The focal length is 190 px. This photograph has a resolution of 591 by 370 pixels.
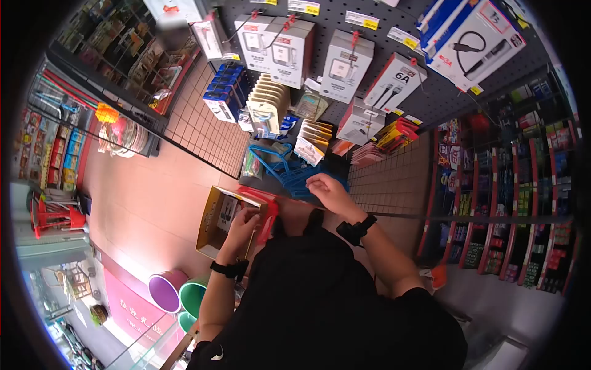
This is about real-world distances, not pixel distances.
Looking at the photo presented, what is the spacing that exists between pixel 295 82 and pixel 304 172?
832 millimetres

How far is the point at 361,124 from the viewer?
1.768ft

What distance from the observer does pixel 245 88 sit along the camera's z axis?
0.577 m

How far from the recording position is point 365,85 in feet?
1.502

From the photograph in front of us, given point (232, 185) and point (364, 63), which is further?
point (232, 185)

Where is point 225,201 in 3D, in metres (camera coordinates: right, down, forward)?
(-0.364, 0.078, 0.892)

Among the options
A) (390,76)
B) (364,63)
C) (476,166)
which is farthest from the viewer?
(476,166)

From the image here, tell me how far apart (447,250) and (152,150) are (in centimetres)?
265.7

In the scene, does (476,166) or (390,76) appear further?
(476,166)

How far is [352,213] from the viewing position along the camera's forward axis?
42.0 cm

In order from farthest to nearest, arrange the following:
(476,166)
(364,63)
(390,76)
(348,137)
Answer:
(476,166)
(348,137)
(390,76)
(364,63)

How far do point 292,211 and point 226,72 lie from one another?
3.798 feet

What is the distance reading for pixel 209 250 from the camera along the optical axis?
29.39 inches

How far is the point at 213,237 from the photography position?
828mm

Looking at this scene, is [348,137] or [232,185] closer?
[348,137]

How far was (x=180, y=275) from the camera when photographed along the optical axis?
1.255 metres

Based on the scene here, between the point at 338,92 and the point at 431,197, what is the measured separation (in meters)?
1.488

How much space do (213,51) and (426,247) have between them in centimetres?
177.3

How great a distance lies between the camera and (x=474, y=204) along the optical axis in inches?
37.19

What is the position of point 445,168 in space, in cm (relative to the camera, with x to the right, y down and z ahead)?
(128.4, -15.2, 128.8)

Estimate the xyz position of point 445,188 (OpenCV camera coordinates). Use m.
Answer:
(1.240, 0.024, 1.249)

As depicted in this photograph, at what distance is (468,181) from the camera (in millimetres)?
1053

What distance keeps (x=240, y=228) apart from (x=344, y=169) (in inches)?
41.22
